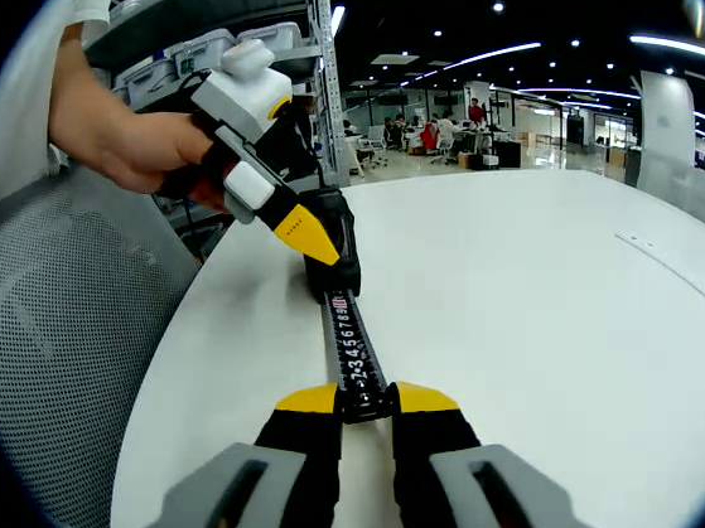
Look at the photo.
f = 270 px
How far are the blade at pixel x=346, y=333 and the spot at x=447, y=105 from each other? 652cm
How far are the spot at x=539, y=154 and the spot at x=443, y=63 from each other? 285cm
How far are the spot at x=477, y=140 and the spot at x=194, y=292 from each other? 469cm
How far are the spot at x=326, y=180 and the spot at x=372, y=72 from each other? 560cm
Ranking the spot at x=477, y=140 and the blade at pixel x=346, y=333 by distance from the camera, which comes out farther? The spot at x=477, y=140
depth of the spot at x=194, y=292 27cm
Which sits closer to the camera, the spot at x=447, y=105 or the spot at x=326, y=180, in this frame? The spot at x=326, y=180
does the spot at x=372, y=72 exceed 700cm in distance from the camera No
